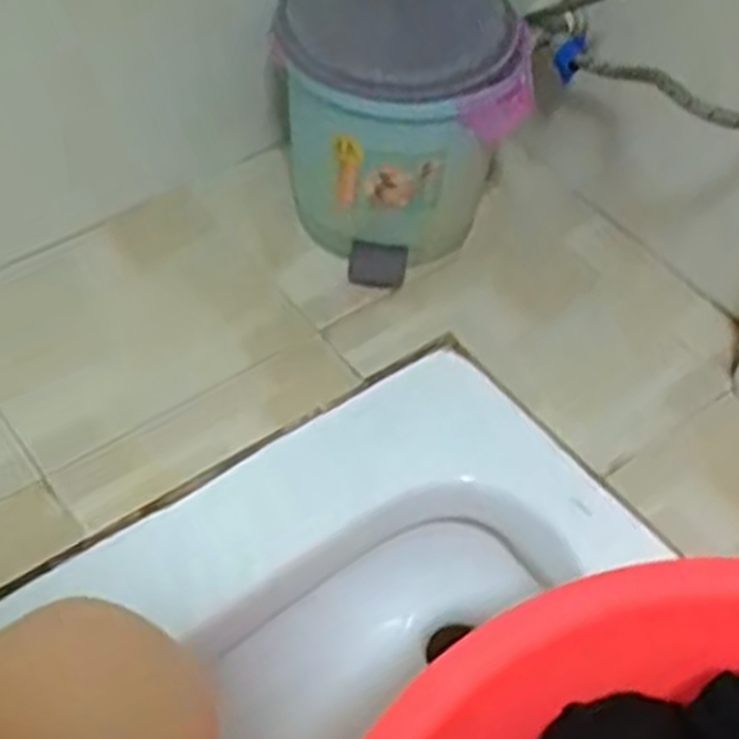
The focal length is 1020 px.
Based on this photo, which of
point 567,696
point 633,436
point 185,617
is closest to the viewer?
point 567,696

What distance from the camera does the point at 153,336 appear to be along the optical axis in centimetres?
103.2

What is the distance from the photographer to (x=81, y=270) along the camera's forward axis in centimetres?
104.8

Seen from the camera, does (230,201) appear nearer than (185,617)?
No

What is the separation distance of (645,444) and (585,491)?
0.276ft

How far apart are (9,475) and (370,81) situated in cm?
48.0

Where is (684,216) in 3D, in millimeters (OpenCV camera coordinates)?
(340, -165, 1102)

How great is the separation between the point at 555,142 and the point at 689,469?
0.463 m

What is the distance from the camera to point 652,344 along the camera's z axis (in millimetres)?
1040

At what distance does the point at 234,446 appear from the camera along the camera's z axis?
0.952 metres

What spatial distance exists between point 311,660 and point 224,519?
0.585 ft

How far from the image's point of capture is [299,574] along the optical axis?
90.0 centimetres

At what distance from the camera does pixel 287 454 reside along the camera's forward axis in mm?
952

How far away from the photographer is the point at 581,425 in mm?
975

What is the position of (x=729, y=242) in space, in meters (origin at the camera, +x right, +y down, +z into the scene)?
(0.383, -0.134, 1.081)

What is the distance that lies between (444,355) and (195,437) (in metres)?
0.262

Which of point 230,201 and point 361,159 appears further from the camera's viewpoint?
point 230,201

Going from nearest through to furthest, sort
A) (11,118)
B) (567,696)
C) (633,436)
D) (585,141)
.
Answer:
(567,696) → (633,436) → (11,118) → (585,141)

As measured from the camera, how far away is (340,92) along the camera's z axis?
37.23 inches

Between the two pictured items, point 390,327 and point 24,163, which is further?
point 24,163

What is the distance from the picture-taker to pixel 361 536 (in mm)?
926

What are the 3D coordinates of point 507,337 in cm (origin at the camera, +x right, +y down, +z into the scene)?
(14.1, -3.3, 104.6)

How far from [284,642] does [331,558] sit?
10.9cm
